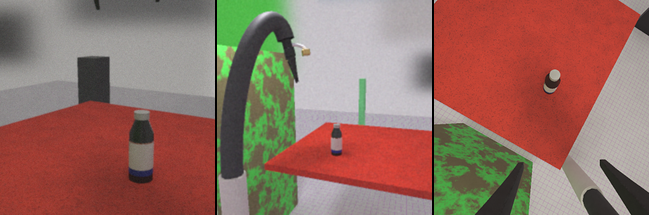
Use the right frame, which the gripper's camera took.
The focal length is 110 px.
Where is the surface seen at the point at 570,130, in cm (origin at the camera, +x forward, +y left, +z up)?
(43.6, -11.4, -9.0)

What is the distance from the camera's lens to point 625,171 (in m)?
1.138

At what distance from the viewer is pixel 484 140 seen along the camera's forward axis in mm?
1006

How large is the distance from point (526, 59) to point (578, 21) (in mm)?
293

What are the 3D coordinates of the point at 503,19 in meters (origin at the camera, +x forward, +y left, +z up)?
(0.472, 0.153, 0.360)

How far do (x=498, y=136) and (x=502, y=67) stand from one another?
845 mm

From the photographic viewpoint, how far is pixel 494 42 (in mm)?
460

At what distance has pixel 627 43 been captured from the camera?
129.8cm

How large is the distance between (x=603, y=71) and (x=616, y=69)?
103.3 cm

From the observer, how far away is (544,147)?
1.396 feet

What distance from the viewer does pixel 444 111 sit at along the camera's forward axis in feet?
3.702

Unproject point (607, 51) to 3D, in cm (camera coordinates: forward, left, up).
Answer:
(47.9, -29.1, 24.5)

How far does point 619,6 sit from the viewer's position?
506 mm

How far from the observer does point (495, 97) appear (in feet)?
1.436

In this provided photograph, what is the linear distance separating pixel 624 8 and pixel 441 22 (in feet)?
2.585
